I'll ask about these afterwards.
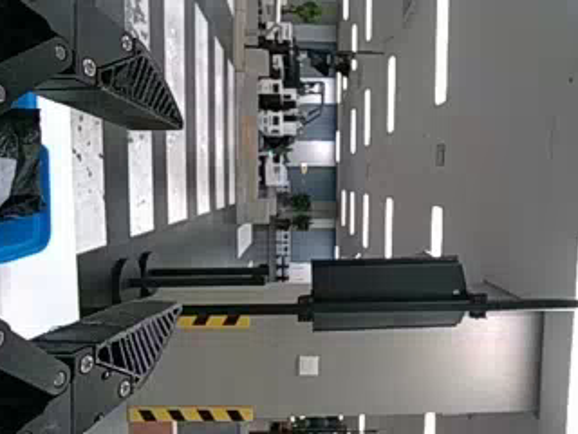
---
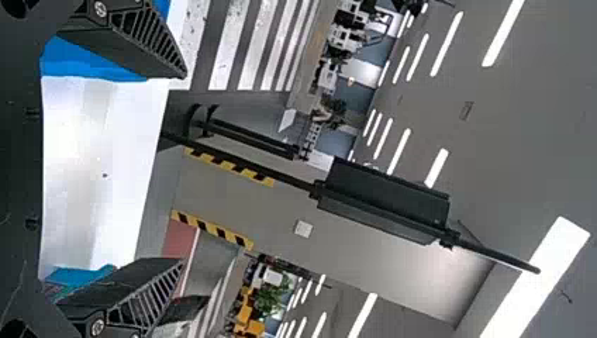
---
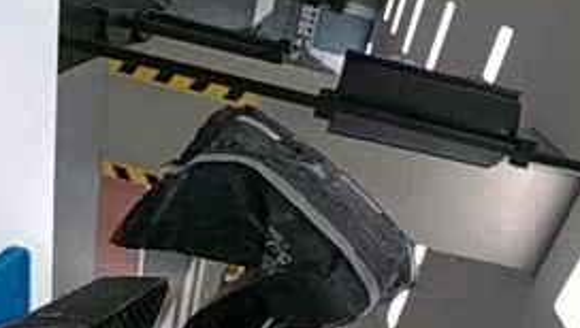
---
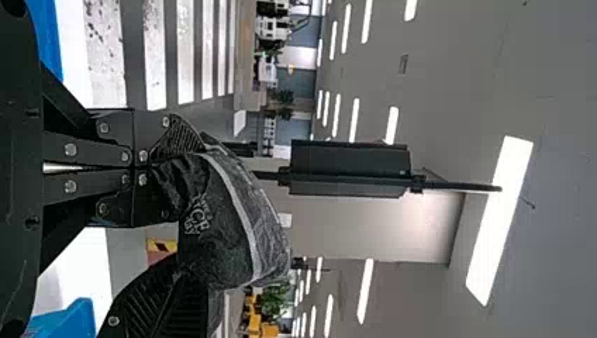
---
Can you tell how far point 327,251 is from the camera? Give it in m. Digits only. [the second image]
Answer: 2.46
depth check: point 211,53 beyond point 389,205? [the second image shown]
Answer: Yes
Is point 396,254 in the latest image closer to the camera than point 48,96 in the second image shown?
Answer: No
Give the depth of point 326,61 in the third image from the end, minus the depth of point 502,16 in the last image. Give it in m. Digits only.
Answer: 6.03
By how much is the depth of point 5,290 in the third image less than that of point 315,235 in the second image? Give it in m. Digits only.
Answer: 1.93
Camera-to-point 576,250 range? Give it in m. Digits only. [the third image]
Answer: 2.30
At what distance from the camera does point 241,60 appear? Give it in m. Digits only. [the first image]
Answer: 6.44
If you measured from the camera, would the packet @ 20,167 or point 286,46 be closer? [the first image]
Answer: packet @ 20,167
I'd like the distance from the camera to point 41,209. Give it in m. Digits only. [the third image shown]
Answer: 0.66
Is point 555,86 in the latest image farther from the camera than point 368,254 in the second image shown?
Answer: No
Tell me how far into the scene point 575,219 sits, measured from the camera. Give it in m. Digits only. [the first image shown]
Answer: 2.05
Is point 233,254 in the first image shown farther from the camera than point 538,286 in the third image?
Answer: Yes
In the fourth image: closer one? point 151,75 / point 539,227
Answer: point 539,227
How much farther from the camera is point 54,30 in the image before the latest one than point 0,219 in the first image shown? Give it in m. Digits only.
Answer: 0.15
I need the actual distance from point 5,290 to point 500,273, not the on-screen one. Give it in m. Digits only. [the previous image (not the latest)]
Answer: 3.14
